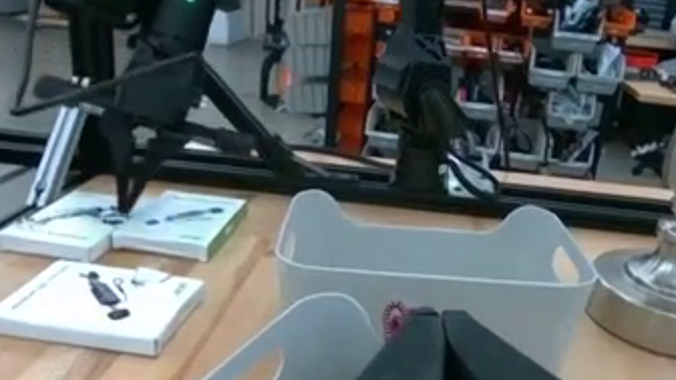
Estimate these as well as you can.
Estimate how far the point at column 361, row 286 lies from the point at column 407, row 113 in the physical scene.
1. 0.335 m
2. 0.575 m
1
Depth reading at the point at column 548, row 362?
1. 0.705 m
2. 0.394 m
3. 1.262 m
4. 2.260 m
2
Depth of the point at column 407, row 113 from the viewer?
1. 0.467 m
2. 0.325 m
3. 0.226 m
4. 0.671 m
4
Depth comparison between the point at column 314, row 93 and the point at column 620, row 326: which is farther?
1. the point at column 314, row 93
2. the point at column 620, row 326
1
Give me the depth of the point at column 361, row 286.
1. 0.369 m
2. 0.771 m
1
